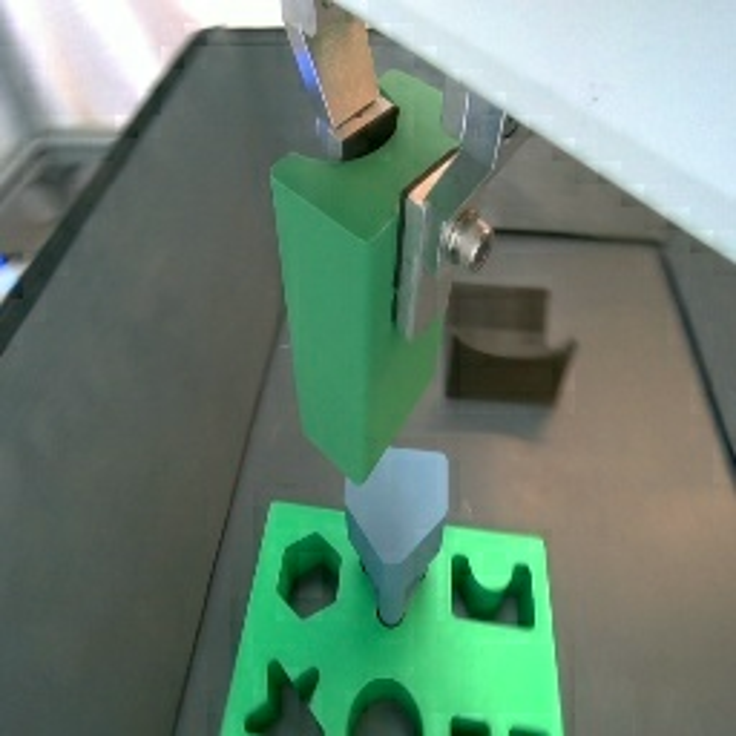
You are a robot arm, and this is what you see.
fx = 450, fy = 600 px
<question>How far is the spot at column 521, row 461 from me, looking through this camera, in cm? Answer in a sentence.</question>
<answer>From the lens, the spot at column 521, row 461 is about 46 centimetres away.</answer>
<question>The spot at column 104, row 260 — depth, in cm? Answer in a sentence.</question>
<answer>The spot at column 104, row 260 is at a depth of 41 centimetres.</answer>
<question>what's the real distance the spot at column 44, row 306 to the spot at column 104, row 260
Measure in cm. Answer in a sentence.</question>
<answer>The distance of the spot at column 44, row 306 from the spot at column 104, row 260 is about 7 centimetres.</answer>
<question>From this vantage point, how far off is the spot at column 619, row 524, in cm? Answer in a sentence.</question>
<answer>The distance from the camera to the spot at column 619, row 524 is 42 centimetres.</answer>
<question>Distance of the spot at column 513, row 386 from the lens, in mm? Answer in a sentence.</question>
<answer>The range from the camera to the spot at column 513, row 386 is 479 millimetres.</answer>
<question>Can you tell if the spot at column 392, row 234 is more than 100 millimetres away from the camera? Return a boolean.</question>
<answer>True</answer>
